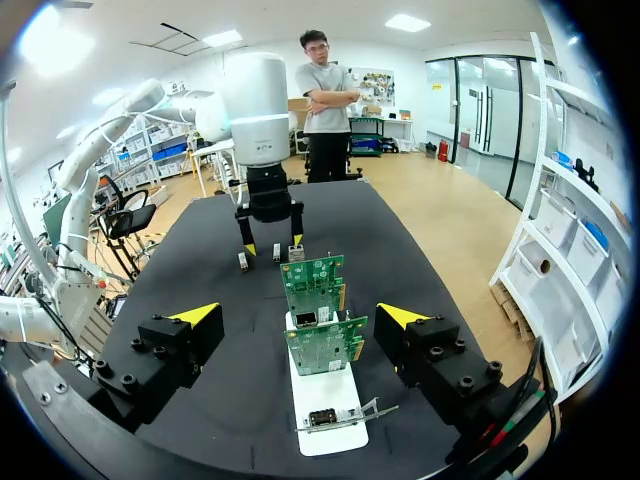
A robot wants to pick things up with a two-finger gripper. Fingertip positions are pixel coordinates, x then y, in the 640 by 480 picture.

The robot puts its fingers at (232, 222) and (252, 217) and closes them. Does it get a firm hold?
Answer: Yes

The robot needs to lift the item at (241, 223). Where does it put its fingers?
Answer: [[232, 225], [253, 219]]

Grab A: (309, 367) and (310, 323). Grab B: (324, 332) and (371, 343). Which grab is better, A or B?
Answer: A

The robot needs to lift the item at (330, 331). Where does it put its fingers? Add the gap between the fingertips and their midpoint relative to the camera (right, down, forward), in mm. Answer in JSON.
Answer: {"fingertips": [[275, 347], [374, 332]], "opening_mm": 87, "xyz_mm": [16, 93, 162]}

